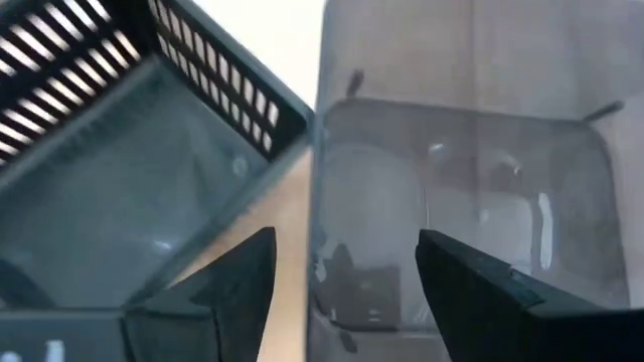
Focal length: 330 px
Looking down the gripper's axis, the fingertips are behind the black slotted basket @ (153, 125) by 5.8 cm.
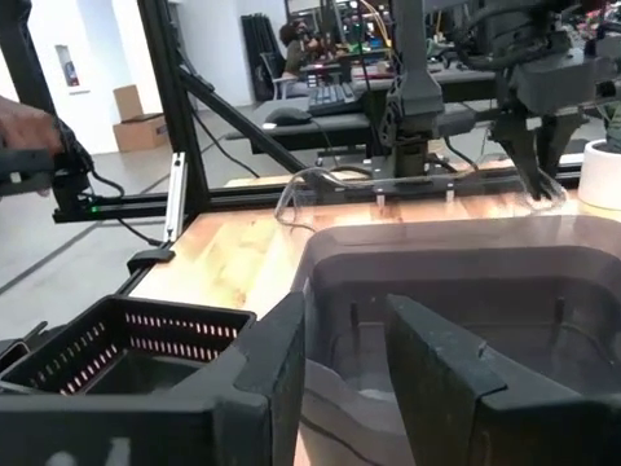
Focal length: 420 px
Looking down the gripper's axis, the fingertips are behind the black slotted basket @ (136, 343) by 22.0 cm.
